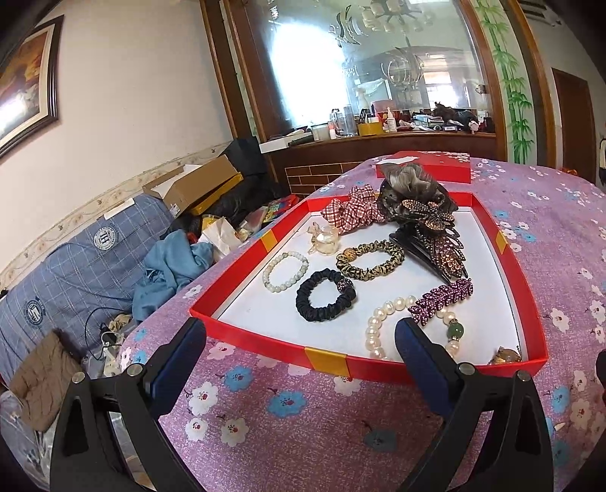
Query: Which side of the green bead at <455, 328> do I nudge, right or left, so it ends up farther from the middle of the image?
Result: Left
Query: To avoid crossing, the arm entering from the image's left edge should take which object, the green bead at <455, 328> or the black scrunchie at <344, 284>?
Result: The black scrunchie
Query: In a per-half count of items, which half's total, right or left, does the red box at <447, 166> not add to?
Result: Left
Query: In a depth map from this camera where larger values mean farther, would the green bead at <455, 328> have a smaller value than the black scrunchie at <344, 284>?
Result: Yes
